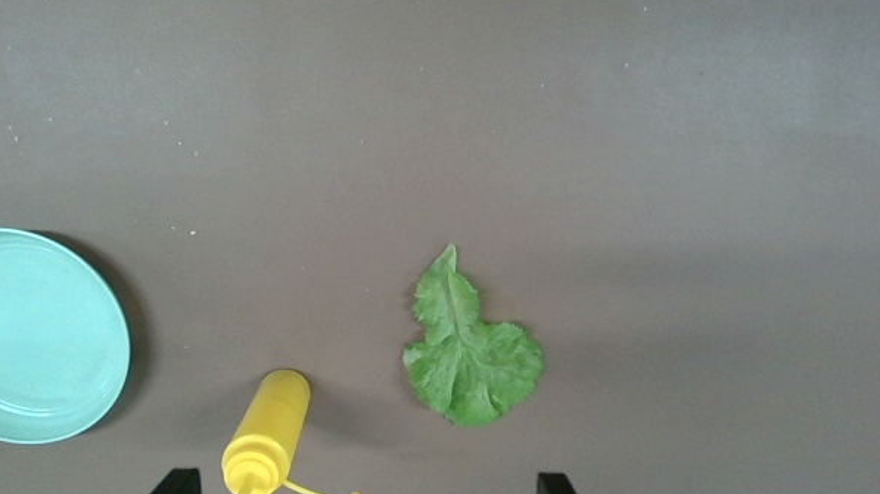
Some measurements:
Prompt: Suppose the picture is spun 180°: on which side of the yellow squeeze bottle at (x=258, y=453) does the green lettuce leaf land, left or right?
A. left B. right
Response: A

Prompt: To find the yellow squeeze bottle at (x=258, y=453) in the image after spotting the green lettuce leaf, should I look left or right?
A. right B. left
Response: B

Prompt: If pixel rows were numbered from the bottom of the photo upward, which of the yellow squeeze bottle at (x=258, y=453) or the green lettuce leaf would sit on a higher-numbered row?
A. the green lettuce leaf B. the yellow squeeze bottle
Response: A

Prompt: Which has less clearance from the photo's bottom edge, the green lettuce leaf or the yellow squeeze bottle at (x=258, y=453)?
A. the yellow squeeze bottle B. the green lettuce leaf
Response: A

